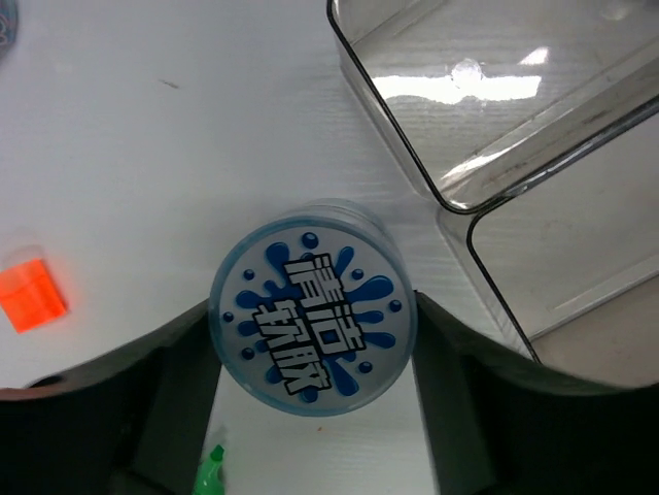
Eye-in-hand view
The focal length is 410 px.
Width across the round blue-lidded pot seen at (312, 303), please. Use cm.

6.0 cm

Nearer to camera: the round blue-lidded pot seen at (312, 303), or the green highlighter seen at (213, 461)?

The round blue-lidded pot

